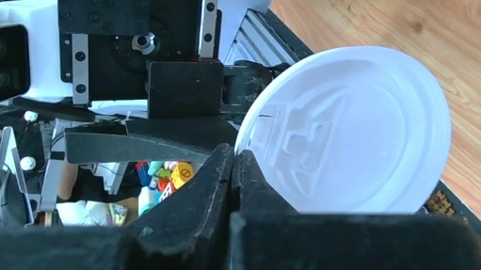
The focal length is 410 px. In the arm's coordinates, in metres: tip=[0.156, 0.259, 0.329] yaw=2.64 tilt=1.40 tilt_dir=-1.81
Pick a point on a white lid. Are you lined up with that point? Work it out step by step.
White lid: at (344, 132)
Spot straight below the gripper: (309, 164)
Offset right in the image ≈ 0.011 m
Offset up in the image ≈ 0.014 m
Image right, in the arm's axes = (cos(yaw), sin(yaw)) = (cos(2.64), sin(2.64)) = (-0.877, 0.481)
Image up, in the arm's axes = (-sin(yaw), cos(yaw)) = (-0.481, -0.877)
Move = offset right × image right + offset up × image up = 0.011 × (-0.877, 0.481) + 0.014 × (-0.481, -0.877) = (-0.016, -0.007) m
Target = tip + move = (0.156, 0.259) + (-0.016, -0.007) = (0.140, 0.252) m
Length of the move = √((-0.016)² + (-0.007)²) = 0.017 m
Lined up (within 0.02 m)? 0.017 < 0.02, so yes
